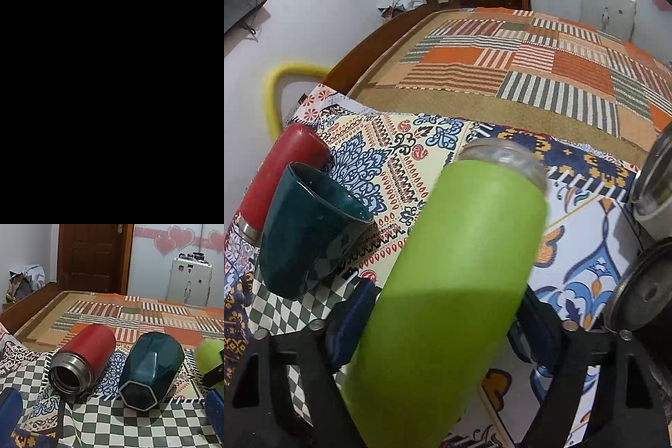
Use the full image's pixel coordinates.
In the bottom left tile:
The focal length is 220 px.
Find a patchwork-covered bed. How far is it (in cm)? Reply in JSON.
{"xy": [167, 314], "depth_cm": 115.7}
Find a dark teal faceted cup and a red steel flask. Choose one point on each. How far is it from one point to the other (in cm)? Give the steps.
Dark teal faceted cup: at (149, 371), depth ≈ 22.5 cm
Red steel flask: at (83, 359), depth ≈ 24.4 cm
Offset across the image ≈ 7.3 cm
Depth offset = 24.4 − 22.5 = 1.9 cm
Distance = √(offset across the image² + depth offset²) = √(7.3² + 1.9²) = 7.5 cm
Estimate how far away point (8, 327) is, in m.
0.722
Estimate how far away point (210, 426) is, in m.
0.214
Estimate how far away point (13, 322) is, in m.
0.757
